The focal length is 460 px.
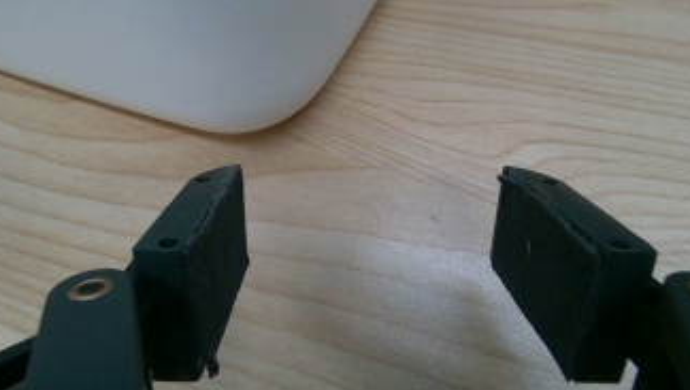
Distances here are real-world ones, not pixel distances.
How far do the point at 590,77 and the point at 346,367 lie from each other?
0.400 feet

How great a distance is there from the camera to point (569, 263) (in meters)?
0.08

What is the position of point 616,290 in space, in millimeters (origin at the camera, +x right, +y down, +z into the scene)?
(40, 14, 70)

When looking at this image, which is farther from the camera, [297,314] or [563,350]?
[297,314]

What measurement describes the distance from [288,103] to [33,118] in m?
0.10

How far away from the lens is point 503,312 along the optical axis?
119 millimetres

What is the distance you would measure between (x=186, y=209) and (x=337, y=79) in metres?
0.10

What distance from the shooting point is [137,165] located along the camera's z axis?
0.15 m

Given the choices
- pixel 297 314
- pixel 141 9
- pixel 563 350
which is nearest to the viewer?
pixel 563 350

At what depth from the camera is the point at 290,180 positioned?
0.14 meters

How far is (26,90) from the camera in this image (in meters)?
0.18

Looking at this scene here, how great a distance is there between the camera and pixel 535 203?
0.09 meters

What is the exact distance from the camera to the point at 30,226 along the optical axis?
14.6cm

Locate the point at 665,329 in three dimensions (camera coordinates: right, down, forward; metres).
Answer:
(0.044, 0.018, 0.064)

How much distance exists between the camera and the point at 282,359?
0.388 ft

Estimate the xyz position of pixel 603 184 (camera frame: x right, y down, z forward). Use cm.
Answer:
(7.4, -0.3, 13.5)

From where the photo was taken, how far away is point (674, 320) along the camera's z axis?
0.205 feet

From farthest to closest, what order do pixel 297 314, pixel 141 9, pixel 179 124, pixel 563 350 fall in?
pixel 179 124
pixel 297 314
pixel 141 9
pixel 563 350

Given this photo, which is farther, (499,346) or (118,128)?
(118,128)

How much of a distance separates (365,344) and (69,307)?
0.07 m

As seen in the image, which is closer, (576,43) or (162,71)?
(162,71)

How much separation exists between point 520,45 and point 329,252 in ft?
0.34

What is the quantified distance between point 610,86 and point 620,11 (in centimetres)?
3.8
